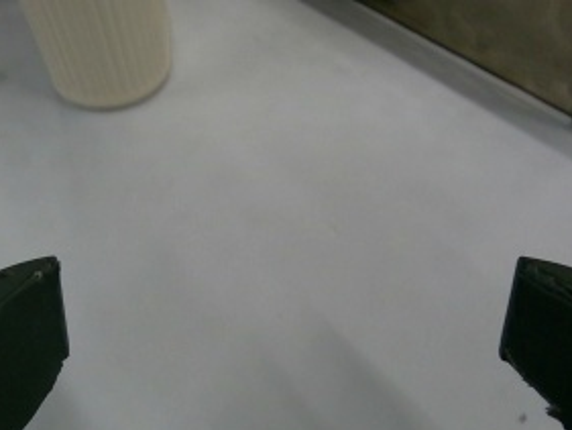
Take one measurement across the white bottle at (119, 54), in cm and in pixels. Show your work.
Physical size ≈ 5.4 cm
Opposite edges: (41, 54), (169, 54)
Size in the image = 169 - 41 = 128 px
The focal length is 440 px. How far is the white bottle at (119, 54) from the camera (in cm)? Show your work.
Depth = focal length · physical size / size in the image = 440 · 5.4 / 128 = 18.6 cm
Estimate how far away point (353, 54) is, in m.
0.218
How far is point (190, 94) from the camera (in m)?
0.205
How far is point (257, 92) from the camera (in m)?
0.204
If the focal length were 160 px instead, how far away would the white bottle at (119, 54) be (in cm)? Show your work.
Depth = focal length · physical size / size in the image = 160 · 5.4 / 128 = 6.8 cm
